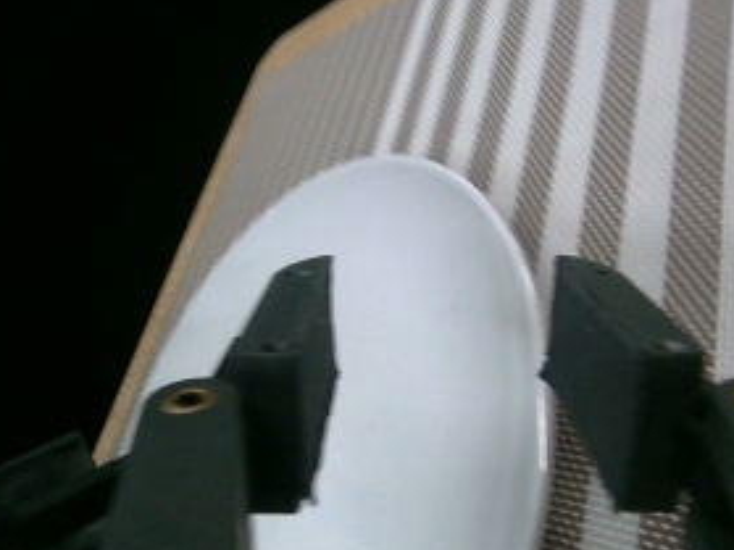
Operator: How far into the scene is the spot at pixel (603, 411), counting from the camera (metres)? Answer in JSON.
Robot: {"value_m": 0.08}
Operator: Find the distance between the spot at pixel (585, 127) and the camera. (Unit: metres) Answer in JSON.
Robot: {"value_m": 0.16}
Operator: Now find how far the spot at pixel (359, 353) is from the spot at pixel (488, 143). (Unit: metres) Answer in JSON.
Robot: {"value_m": 0.08}
